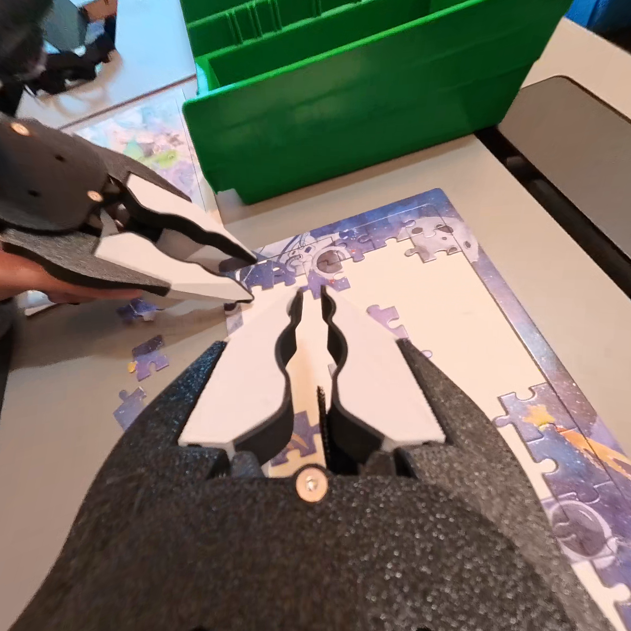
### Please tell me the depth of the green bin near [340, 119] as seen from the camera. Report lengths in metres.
Looks like 0.22 m.

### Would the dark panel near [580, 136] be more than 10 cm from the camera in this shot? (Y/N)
Y.

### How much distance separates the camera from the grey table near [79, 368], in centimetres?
Maybe 23 cm.

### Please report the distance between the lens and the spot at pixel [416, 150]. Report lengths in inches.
10 in.

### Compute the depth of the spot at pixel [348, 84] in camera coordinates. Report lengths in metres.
Maybe 0.19 m.

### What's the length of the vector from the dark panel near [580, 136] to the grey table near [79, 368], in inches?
That's roughly 19 in.

